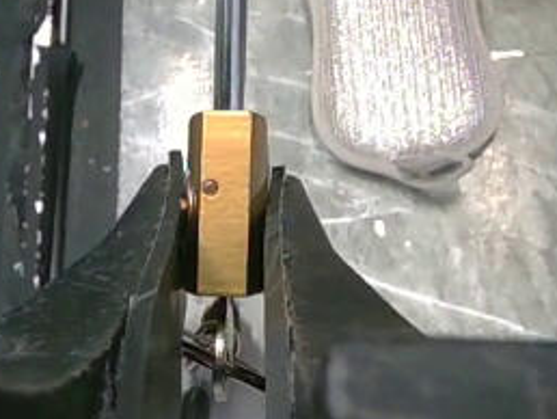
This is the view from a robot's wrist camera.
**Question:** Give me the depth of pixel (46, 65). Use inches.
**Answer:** It's 18 inches away.

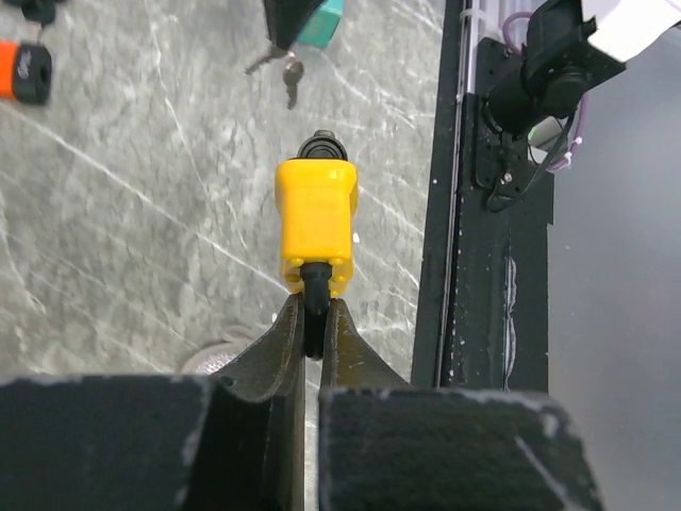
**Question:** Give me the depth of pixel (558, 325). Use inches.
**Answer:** It's 18 inches away.

